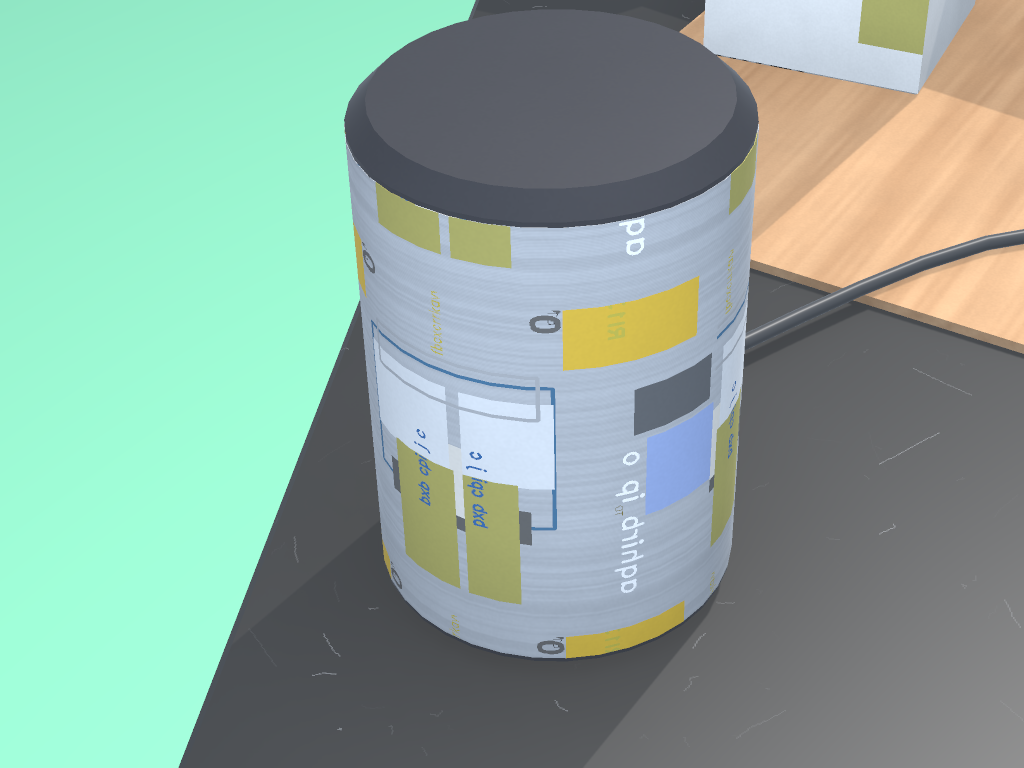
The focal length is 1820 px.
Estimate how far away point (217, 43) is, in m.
1.900
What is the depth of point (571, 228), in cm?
29.8
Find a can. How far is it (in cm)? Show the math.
Pixel: (554, 324)
Edge pixels: (365, 352), (746, 317)
Size in pixels = √((746 - 365)² + (352 - 317)²) = 383 px
True size ≈ 7.1 cm
Depth = focal length · true size / size in pixels = 1820 · 7.1 / 383 = 33.7 cm
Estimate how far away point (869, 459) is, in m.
0.412
